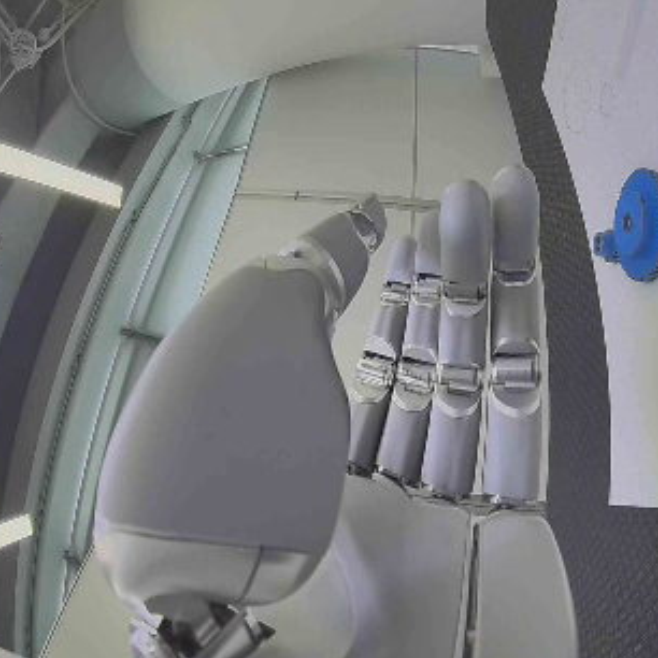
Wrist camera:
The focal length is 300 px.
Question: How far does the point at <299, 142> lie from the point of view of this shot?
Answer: 139.1 cm

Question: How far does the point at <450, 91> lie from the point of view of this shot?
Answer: 121.0 cm

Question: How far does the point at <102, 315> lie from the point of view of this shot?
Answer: 134.7 cm

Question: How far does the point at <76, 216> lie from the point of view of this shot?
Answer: 133.9 cm

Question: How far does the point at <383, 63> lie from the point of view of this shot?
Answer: 129.4 cm

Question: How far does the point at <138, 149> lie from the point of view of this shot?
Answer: 154.1 cm

